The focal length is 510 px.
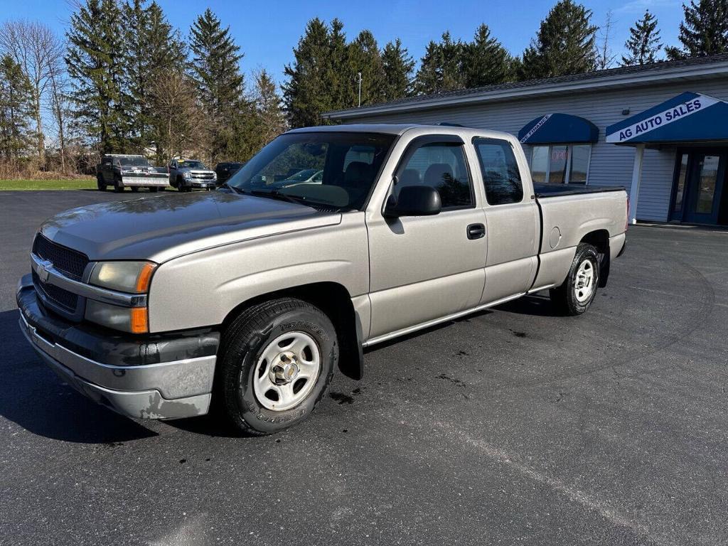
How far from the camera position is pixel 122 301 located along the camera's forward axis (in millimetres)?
2514

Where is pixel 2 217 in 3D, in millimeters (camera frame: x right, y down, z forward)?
(-10048, -1531, 14266)

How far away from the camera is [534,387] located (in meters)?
3.92

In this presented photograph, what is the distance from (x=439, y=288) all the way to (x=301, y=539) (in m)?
2.10

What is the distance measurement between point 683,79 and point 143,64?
47.8 m

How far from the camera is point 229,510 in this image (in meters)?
2.44

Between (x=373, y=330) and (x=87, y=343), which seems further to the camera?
(x=373, y=330)

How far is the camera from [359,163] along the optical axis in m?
3.75

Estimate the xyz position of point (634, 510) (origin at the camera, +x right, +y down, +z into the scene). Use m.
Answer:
(1.33, 1.17, 2.52)

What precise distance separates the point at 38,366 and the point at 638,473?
4.23 meters

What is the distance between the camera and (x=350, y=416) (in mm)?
3393

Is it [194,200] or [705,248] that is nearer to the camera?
[194,200]

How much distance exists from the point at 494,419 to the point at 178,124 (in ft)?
150

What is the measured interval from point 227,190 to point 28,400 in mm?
2033

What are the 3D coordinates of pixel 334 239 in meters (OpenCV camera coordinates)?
(-0.18, -0.20, 3.16)

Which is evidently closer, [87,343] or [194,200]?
[87,343]

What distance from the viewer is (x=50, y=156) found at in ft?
148

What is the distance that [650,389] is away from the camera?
3.92 metres

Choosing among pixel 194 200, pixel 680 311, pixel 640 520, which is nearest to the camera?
pixel 640 520

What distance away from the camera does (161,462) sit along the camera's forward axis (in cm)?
282

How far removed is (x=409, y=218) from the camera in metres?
3.60

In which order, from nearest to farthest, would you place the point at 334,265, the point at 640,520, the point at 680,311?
the point at 640,520
the point at 334,265
the point at 680,311

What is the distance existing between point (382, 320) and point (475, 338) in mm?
1781
